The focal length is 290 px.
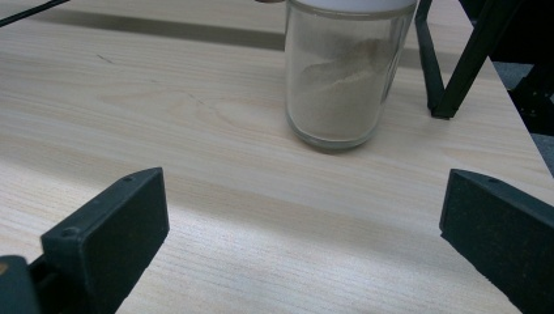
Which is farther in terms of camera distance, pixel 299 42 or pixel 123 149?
pixel 123 149

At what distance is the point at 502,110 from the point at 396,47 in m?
0.176

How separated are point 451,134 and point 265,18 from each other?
0.331 metres

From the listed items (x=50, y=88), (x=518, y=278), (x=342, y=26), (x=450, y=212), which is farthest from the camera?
(x=50, y=88)

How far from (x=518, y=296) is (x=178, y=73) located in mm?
344

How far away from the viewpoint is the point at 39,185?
8.51 inches

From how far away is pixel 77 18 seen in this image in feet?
1.473

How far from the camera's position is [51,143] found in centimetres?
24.9

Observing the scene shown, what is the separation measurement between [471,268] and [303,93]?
0.161 m

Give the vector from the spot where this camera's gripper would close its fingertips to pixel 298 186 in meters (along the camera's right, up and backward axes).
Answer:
(0.008, -0.016, -0.107)

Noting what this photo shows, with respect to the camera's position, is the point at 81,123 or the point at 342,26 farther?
the point at 81,123

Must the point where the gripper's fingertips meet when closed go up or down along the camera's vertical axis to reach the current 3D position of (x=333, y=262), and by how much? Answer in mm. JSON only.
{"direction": "down", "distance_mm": 59}

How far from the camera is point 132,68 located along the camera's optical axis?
1.119 feet

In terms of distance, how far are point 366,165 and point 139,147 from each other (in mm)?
196

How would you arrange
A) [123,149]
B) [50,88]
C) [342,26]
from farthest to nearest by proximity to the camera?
[50,88], [123,149], [342,26]

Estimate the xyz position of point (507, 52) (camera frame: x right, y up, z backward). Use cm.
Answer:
(110.3, 49.5, -134.6)

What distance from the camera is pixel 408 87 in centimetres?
32.1

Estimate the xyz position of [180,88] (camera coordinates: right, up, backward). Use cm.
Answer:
(-10.5, 7.5, -31.3)

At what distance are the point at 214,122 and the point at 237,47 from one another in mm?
159

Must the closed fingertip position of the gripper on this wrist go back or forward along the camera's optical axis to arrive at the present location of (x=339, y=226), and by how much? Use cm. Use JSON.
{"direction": "forward", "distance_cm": 8.2}

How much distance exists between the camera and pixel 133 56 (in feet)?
1.187

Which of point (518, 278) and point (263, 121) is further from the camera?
point (263, 121)

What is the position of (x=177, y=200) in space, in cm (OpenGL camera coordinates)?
(-7.3, -3.2, -20.8)

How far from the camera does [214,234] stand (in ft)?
0.622

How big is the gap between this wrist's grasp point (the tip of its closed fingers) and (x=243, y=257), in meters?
0.092

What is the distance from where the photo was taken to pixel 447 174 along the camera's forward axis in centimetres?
22.9

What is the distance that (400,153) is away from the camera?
245mm
